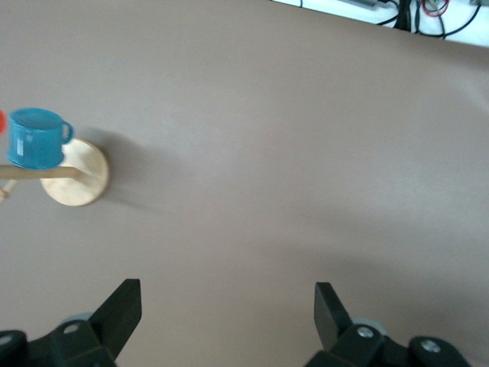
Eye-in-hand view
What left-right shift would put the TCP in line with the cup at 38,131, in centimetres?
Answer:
Looks like 28.1 centimetres to the left.
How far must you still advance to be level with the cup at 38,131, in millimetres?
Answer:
Roughly 256 millimetres ahead of the tips.
